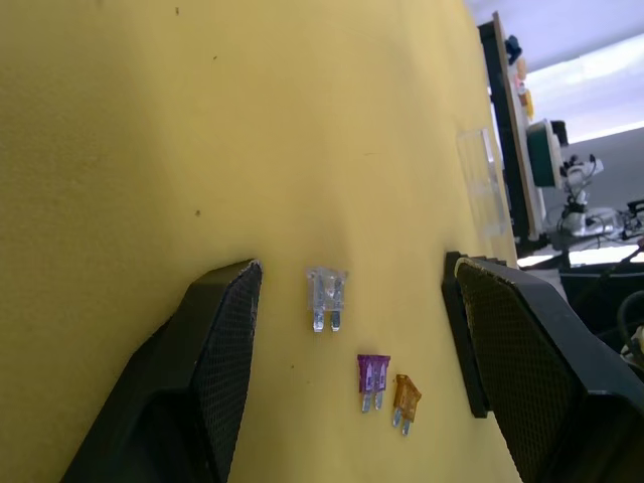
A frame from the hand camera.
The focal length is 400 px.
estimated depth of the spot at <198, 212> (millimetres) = 92
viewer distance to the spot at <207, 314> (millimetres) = 64
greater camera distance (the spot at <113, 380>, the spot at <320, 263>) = spot at <320, 263>
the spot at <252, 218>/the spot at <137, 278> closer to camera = spot at <137, 278>
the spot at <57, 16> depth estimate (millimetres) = 73
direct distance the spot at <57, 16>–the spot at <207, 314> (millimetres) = 62
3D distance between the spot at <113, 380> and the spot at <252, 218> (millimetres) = 50
